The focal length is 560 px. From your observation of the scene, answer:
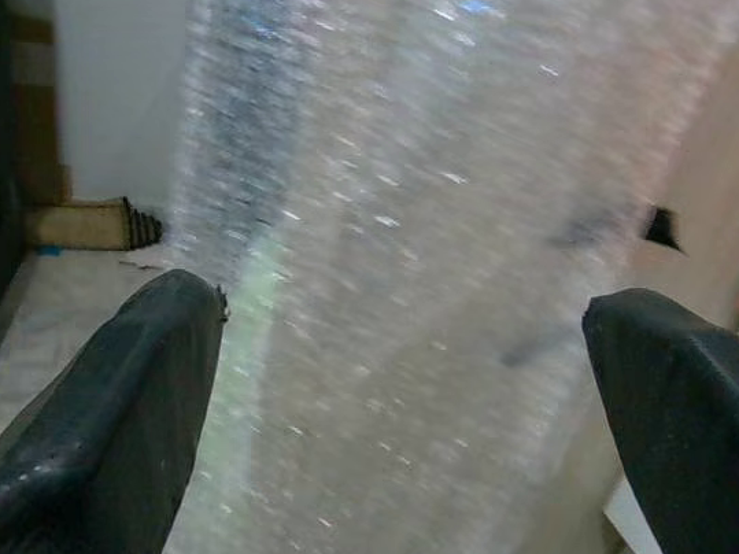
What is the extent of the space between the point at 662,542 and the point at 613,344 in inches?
1.17

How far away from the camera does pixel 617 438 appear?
92mm

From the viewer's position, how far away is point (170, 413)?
0.074 metres

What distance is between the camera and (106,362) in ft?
0.216

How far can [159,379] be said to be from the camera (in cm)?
7.0

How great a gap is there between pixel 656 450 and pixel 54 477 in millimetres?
77

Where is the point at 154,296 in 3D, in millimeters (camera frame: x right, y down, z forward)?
(-32, 3, 82)

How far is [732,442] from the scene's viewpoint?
6.4 centimetres

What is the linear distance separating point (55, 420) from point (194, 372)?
2.7 centimetres

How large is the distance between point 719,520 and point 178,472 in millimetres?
70

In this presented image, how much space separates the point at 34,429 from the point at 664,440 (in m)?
0.079

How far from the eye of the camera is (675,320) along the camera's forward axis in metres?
0.080

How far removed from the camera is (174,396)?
0.076 metres

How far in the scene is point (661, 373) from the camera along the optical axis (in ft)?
0.255

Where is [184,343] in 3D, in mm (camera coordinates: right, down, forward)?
(-27, 10, 79)

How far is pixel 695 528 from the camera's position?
0.234 ft

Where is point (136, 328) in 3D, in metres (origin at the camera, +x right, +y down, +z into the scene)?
(-0.031, 0.007, 0.073)
